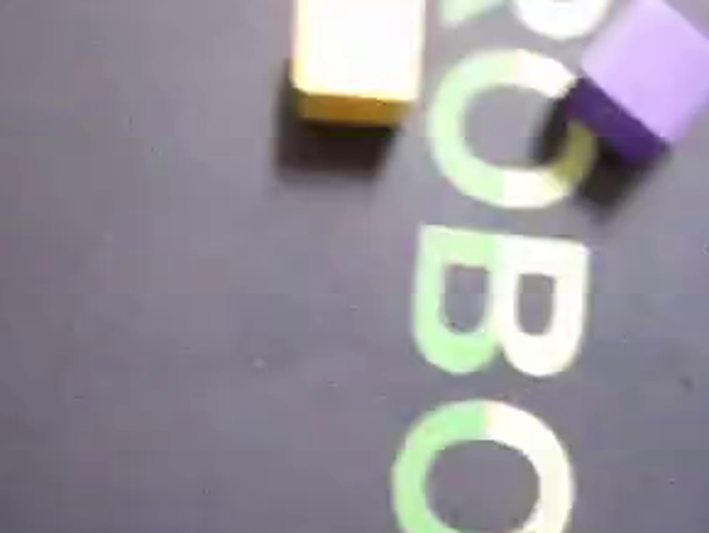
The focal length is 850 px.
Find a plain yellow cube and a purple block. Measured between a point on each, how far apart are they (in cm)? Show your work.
Plain yellow cube: at (355, 67), depth ≈ 20.3 cm
Purple block: at (656, 69), depth ≈ 20.7 cm
Difference across the image ≈ 7.3 cm
Depth difference = 20.7 − 20.3 = 0.4 cm
Total distance = √(difference across the image² + depth difference²) = √(7.3² + 0.4²) = 7.3 cm
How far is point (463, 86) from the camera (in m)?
0.224
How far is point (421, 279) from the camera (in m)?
0.221
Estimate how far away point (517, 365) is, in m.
0.223
